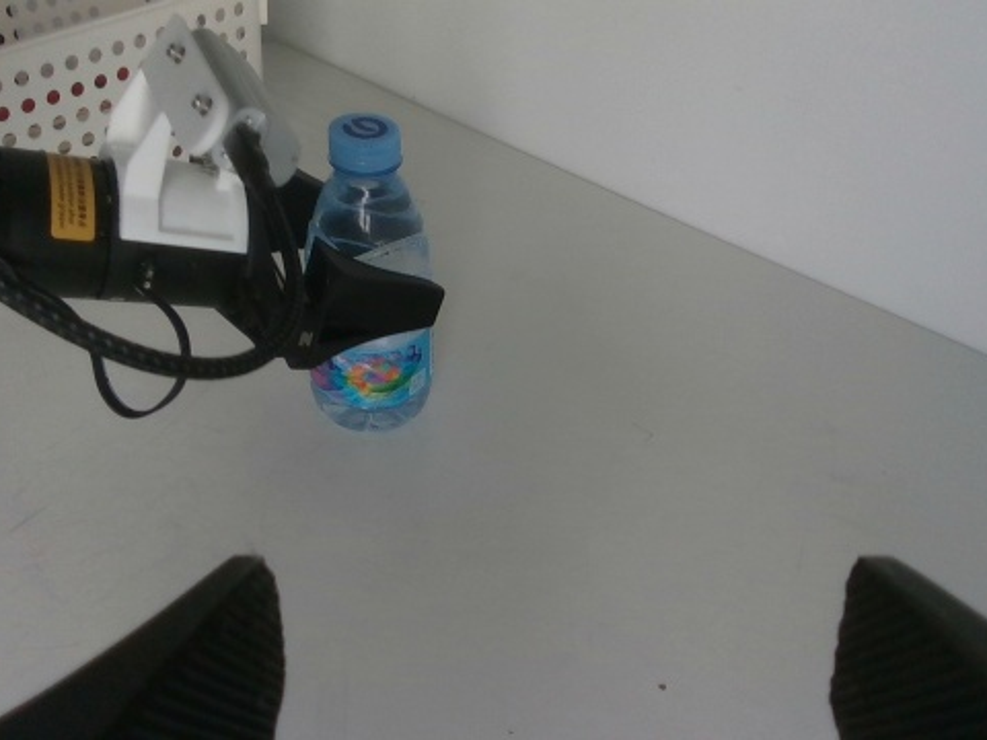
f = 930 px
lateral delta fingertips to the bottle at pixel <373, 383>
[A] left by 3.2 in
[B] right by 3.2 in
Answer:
[A]
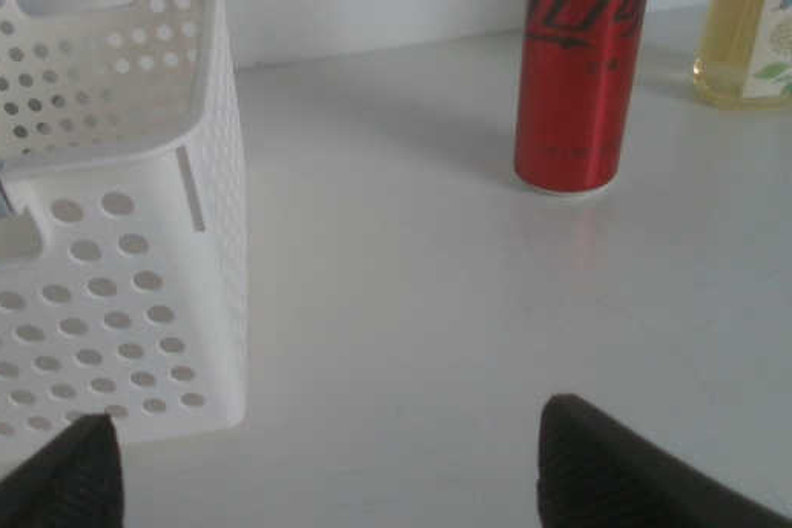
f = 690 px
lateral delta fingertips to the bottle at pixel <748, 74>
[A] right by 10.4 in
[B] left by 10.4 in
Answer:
[A]
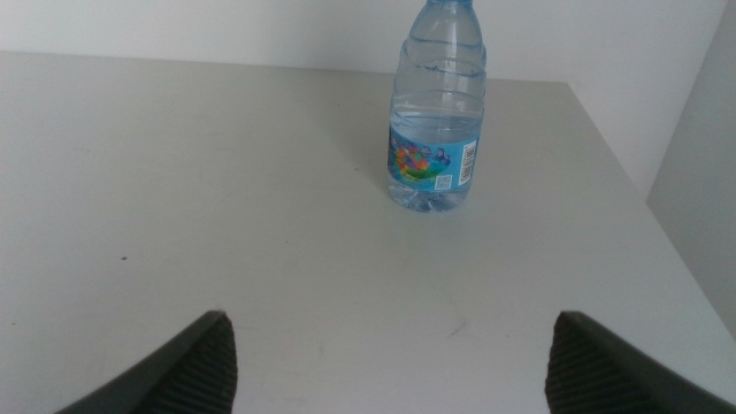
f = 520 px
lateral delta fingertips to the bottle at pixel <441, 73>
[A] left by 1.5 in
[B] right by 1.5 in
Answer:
[B]
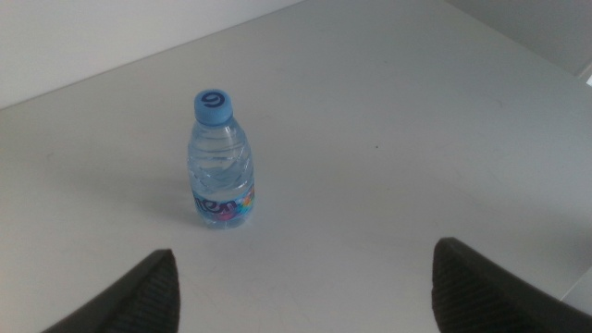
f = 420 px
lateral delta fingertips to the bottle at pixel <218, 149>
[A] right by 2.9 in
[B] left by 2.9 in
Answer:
[B]
